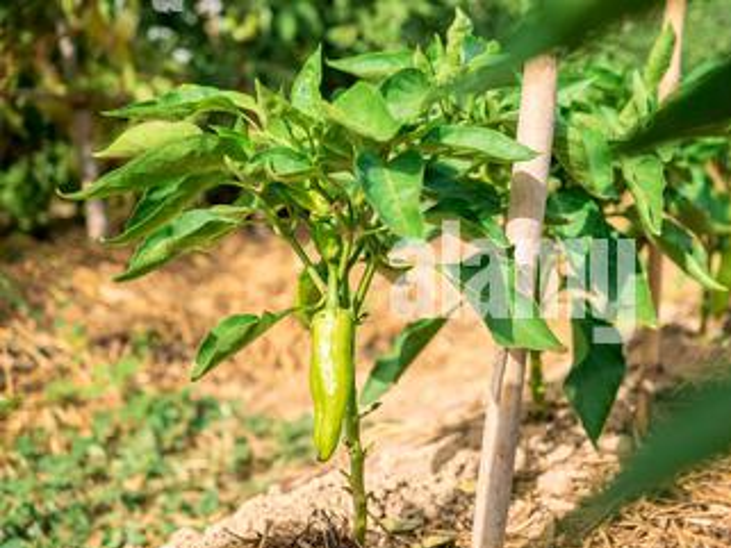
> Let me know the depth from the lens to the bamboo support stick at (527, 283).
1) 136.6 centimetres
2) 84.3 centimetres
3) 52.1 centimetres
1) 136.6 centimetres
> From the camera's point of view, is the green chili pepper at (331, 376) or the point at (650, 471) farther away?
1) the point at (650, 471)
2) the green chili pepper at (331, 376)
2) the green chili pepper at (331, 376)
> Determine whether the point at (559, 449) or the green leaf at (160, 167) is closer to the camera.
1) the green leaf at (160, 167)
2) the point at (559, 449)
1) the green leaf at (160, 167)
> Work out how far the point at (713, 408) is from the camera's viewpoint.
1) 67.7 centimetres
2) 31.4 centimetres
1) 67.7 centimetres
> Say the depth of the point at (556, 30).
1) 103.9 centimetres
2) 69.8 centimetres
2) 69.8 centimetres
